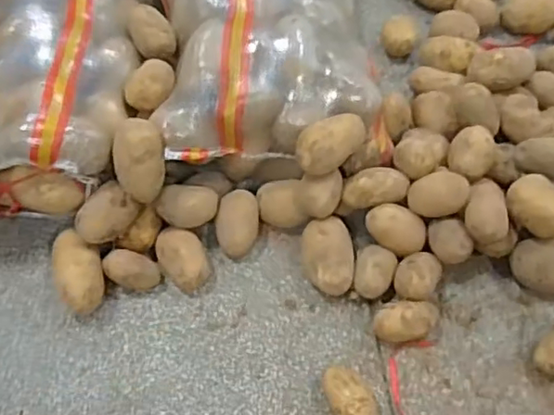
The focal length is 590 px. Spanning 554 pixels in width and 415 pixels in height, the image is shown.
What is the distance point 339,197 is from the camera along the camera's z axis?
0.83 metres

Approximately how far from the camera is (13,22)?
35.13 inches

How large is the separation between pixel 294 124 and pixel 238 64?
0.380ft

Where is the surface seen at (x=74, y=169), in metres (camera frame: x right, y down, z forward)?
(-0.272, -0.050, 0.789)

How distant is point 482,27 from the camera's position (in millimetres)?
1107

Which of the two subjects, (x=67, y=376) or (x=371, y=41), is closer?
(x=67, y=376)

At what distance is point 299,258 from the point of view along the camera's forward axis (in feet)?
2.90

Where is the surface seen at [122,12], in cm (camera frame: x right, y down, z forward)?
(-26.3, -33.4, 100.5)

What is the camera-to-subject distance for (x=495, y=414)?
2.482ft

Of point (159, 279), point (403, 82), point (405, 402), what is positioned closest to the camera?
point (405, 402)

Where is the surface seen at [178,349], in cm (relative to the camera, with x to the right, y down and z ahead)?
(-13.7, 19.8, 82.1)

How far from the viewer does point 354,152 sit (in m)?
0.85

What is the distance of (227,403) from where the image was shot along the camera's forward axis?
0.78 metres

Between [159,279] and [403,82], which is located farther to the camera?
[403,82]

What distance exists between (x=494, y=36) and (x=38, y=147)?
32.41 inches

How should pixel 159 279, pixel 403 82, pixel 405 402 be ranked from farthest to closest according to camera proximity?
pixel 403 82 → pixel 159 279 → pixel 405 402

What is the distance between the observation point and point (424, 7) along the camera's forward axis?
1139mm

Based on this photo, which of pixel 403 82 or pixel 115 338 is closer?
pixel 115 338

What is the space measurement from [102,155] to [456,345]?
542 mm

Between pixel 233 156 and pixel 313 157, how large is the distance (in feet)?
0.43

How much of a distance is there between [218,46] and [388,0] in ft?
1.74

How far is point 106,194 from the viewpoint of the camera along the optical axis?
83.0 centimetres

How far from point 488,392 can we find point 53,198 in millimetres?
637
